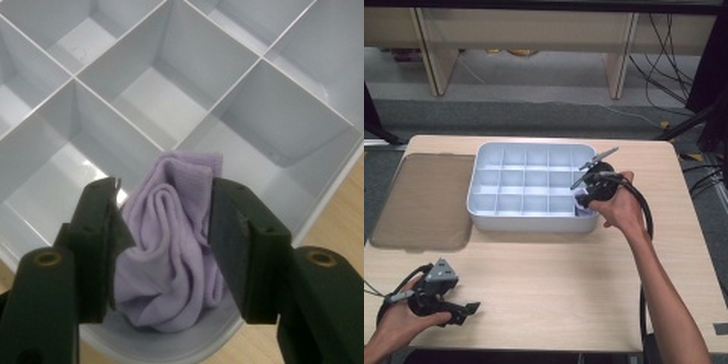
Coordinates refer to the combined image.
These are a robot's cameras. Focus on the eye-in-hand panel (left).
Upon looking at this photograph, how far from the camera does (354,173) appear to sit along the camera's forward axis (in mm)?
245

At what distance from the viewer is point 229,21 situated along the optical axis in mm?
260

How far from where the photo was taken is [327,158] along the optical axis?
18.0 cm

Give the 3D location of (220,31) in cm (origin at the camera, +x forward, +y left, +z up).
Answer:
(18.7, -2.1, 8.4)

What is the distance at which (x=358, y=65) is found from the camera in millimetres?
228

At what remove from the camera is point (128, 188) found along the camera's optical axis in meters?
0.201

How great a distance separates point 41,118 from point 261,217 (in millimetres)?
126

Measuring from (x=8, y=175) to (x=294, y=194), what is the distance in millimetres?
155

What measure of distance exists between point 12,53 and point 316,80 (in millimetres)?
210

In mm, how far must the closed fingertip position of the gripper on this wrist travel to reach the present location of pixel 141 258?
29

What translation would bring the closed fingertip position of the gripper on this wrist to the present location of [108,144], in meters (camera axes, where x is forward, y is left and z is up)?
(0.084, 0.037, 0.029)

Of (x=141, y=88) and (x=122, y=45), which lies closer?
(x=122, y=45)

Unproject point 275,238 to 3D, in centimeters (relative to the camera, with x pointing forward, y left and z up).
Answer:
(7.3, -1.9, -1.2)

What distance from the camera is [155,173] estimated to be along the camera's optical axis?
139 mm

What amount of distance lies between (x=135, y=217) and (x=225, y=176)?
3.86 inches

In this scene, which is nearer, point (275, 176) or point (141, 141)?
point (141, 141)

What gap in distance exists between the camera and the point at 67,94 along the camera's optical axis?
0.536 feet

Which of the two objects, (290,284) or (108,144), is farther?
(108,144)

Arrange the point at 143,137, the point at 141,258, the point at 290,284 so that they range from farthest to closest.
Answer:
1. the point at 143,137
2. the point at 141,258
3. the point at 290,284

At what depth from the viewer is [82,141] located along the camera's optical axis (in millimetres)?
204

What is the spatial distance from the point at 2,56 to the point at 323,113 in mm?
188

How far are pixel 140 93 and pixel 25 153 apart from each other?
0.092m

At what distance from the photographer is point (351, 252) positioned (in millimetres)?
225

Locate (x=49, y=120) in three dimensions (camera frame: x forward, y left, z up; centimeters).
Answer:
(16.6, 7.0, 3.3)

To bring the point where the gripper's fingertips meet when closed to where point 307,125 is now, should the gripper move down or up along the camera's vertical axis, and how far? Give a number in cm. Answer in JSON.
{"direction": "up", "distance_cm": 3.9}

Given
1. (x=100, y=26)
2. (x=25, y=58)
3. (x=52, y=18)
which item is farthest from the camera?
(x=100, y=26)

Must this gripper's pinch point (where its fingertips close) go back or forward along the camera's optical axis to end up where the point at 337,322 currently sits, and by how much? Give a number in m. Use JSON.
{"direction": "back", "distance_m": 0.058}
